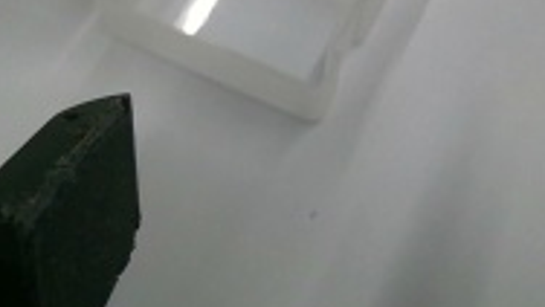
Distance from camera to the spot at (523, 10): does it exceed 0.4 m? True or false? false
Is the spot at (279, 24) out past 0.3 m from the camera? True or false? false
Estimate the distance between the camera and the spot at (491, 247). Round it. 0.16 m
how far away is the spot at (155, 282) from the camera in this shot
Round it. 0.16 m
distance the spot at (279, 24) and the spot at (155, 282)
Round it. 0.08 m
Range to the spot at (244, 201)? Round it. 0.16 m
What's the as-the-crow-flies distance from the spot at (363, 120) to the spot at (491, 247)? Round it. 0.05 m
